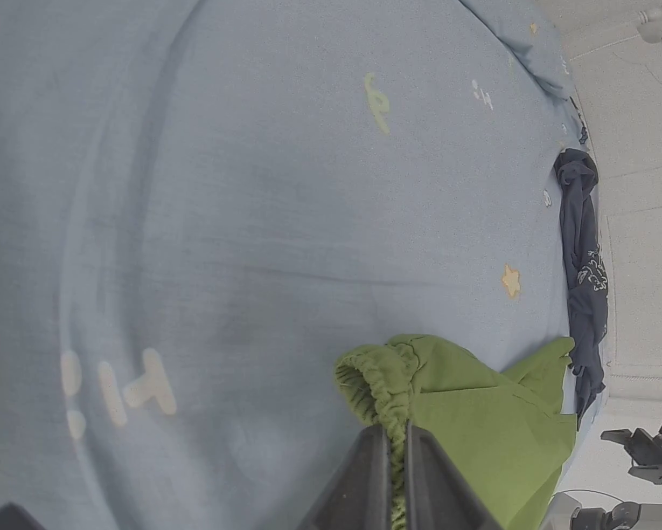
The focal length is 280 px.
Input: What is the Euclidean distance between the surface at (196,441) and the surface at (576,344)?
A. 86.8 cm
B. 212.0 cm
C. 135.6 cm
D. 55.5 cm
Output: D. 55.5 cm
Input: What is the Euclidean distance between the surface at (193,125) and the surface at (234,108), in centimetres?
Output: 2.4 cm
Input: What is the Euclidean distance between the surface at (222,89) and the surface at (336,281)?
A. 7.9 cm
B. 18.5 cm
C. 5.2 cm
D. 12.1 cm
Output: D. 12.1 cm
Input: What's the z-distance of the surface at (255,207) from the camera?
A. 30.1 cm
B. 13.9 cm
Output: B. 13.9 cm
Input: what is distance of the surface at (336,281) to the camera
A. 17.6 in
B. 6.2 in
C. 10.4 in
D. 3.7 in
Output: B. 6.2 in
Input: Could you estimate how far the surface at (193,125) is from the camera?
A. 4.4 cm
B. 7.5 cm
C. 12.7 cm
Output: C. 12.7 cm
